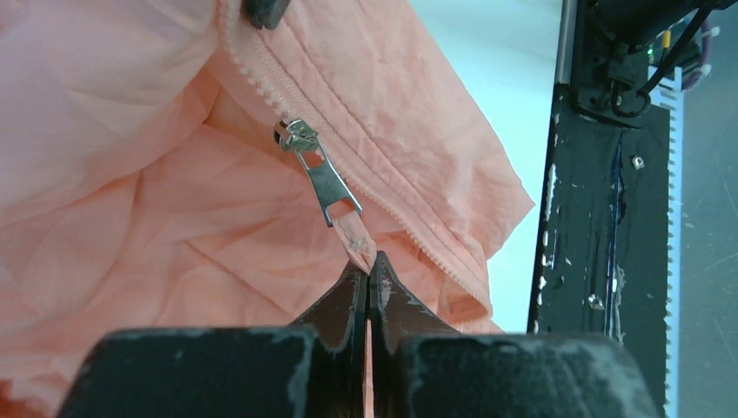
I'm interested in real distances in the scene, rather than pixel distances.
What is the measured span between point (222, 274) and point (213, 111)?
91 mm

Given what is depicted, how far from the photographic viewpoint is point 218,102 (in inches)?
8.08

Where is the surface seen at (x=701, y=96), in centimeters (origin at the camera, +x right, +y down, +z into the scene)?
(30.9, -10.8, 35.2)

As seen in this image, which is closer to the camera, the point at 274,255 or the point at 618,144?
the point at 274,255

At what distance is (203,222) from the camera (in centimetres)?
20.9

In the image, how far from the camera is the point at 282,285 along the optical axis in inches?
8.43

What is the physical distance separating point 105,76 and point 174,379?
0.108 metres

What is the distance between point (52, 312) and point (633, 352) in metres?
0.361

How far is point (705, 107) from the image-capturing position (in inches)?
13.78

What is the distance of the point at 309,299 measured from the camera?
0.712 feet

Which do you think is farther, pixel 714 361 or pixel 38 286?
pixel 714 361

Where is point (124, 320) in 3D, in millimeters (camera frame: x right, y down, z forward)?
(-128, 56, 190)

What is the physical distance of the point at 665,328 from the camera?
29.3 centimetres

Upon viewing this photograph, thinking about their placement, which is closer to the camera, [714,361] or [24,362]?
[24,362]

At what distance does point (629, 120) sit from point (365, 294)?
325 mm

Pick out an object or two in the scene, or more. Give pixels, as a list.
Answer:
- slider [296,136]

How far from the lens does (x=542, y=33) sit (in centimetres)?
32.7

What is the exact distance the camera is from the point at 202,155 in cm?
20.8
